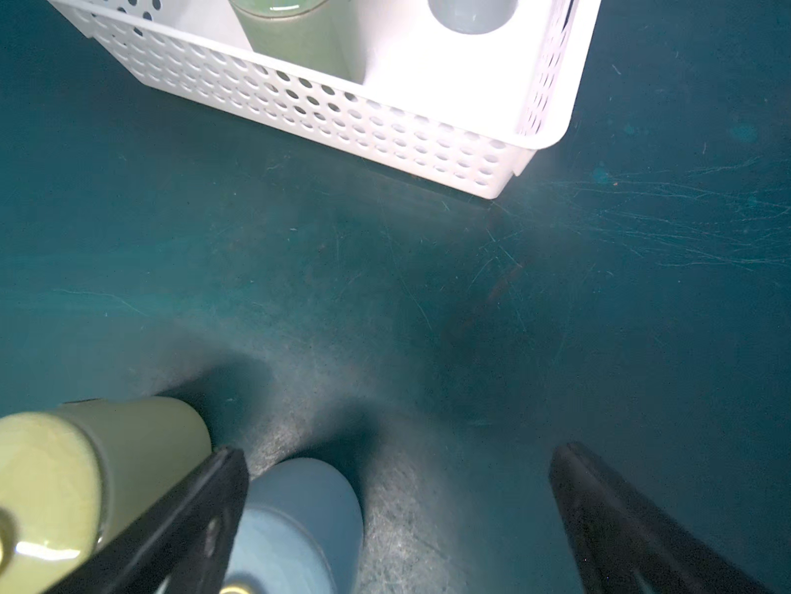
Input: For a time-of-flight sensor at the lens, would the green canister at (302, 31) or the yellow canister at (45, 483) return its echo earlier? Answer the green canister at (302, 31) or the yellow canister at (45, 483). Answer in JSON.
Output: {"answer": "the yellow canister"}
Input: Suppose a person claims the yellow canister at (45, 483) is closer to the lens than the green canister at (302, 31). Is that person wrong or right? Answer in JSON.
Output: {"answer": "right"}
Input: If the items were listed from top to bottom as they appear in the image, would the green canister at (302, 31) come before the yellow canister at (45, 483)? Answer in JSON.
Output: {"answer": "yes"}
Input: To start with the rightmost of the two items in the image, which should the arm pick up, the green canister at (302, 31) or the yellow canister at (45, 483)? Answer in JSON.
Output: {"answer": "the green canister"}
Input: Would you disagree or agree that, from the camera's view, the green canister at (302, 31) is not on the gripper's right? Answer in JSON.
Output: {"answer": "agree"}
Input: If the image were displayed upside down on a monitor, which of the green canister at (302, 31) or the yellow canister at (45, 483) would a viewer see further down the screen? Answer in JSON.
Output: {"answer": "the green canister"}
